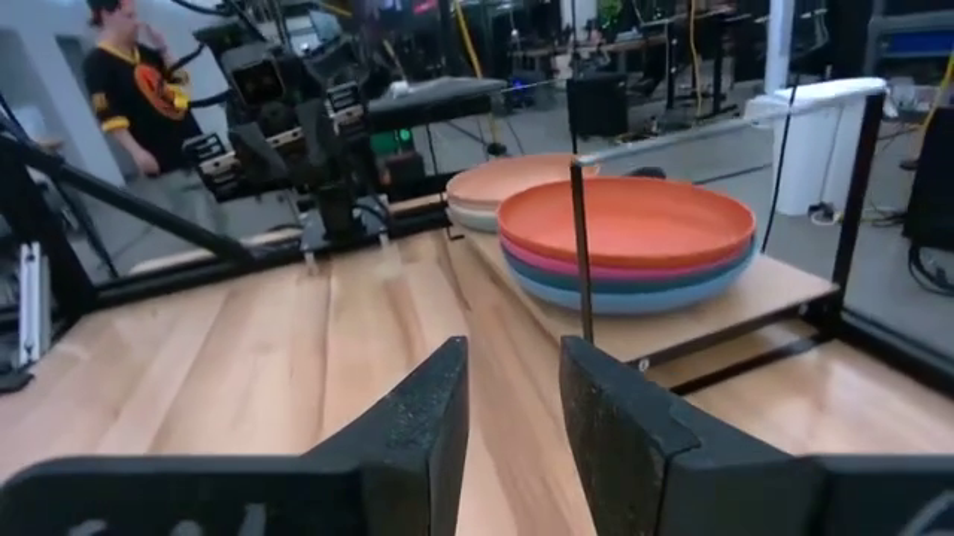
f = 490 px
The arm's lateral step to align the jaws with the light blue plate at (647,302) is 4.1 in to the right.
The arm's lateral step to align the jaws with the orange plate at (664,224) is 6.1 in to the right.
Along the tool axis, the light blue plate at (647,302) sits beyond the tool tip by 7.9 in.
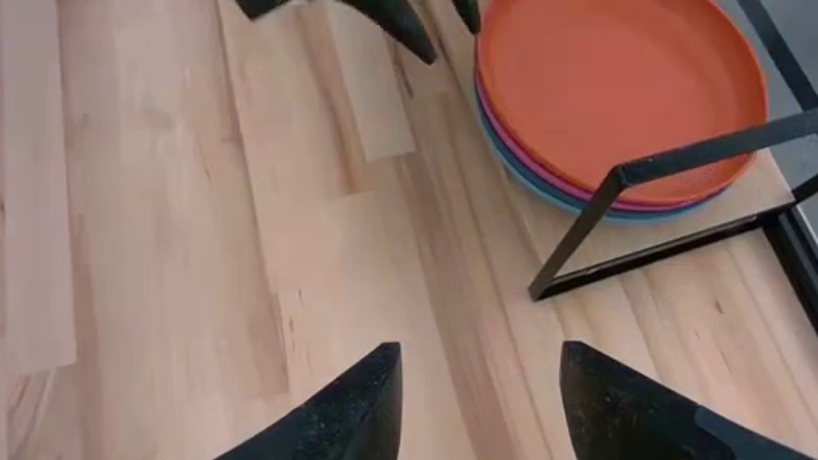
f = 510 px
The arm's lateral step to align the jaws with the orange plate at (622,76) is 4.6 in to the right.
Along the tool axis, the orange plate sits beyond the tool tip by 11.4 in.
